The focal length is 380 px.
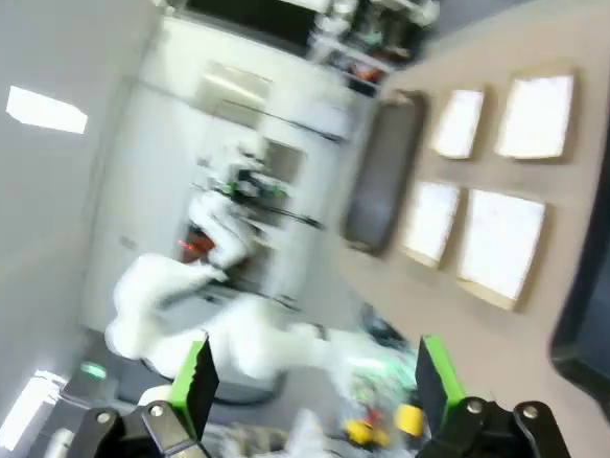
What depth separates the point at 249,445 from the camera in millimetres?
2834

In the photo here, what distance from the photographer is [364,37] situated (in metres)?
2.89

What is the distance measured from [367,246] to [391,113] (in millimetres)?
358

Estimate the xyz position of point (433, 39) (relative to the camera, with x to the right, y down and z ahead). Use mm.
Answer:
(1010, -1500, 2615)

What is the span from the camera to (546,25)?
1.491 feet

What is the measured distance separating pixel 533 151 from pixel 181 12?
459.1cm

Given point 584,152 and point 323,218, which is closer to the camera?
point 584,152

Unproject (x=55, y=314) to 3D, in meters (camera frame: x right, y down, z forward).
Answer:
(-2.463, 0.821, 3.113)

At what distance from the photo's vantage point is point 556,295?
1.213 feet

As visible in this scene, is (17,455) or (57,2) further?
(17,455)

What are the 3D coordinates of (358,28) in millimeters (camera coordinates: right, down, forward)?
(450, -1690, 2876)

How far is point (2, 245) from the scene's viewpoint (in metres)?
1.97

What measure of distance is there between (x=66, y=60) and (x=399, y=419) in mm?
2942

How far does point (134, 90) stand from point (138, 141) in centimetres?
60.5

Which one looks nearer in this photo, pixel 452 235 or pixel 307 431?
pixel 452 235

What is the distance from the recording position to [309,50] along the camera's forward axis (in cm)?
424.3

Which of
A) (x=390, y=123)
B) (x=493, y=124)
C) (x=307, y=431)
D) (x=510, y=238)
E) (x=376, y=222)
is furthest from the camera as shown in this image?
(x=307, y=431)

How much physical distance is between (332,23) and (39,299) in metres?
3.44

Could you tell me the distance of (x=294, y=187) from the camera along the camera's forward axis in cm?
432.6

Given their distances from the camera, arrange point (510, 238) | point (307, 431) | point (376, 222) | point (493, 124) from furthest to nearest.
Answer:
1. point (307, 431)
2. point (376, 222)
3. point (493, 124)
4. point (510, 238)

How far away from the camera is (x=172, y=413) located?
0.294 feet

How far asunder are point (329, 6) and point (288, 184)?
2070mm

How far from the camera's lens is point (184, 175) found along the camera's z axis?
405.7cm
